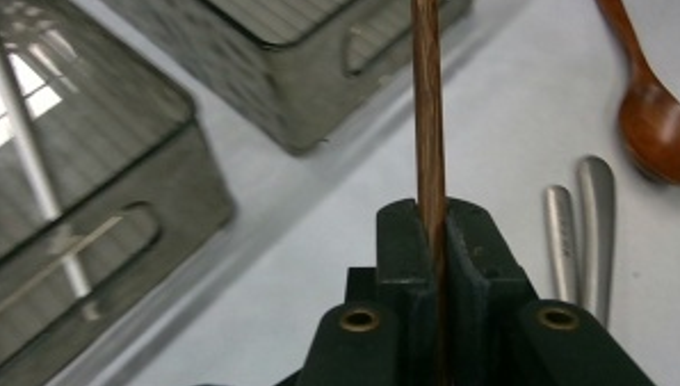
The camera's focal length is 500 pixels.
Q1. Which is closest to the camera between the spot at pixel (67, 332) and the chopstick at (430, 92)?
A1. chopstick at (430, 92)

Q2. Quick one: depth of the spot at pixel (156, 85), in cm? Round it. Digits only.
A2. 19

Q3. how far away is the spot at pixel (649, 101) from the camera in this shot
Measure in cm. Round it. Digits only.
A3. 24

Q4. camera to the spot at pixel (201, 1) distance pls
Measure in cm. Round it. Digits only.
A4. 20

